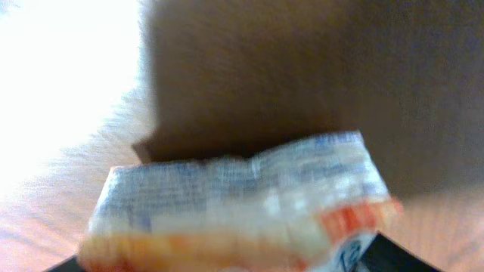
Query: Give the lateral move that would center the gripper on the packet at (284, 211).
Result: About 1.1 centimetres right.
